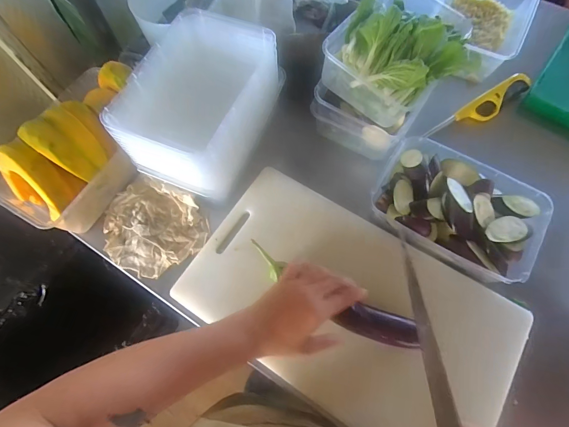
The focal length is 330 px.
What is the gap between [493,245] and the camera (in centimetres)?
43.6

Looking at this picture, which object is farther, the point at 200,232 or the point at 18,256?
the point at 18,256

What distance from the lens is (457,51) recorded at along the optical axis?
422 mm

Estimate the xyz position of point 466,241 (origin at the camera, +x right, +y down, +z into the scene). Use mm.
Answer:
(244, 38, 440)

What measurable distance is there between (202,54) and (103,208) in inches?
11.17

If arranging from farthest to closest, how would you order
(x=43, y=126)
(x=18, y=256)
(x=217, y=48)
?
(x=18, y=256), (x=217, y=48), (x=43, y=126)

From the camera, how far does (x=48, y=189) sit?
43.9cm

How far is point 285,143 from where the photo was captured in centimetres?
61.1

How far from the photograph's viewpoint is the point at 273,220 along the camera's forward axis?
19.81 inches

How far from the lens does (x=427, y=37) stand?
1.425 ft

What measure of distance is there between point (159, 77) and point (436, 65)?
37.2 centimetres

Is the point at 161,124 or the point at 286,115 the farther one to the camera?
the point at 286,115

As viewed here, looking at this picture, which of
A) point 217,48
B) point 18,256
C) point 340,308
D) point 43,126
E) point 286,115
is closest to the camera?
point 340,308

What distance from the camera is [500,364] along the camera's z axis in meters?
0.42

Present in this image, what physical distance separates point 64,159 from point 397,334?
0.48 m

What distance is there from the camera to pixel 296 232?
49.2 centimetres

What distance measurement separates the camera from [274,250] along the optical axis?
1.565 ft

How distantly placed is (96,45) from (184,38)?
0.27 meters

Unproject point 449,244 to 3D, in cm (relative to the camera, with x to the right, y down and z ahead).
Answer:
(22.5, 4.3, 44.9)

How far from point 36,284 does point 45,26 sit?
0.58 meters

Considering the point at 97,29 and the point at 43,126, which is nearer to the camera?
the point at 43,126

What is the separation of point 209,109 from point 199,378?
381mm

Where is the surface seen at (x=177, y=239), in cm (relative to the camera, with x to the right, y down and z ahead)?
(-16.2, 4.0, 50.3)
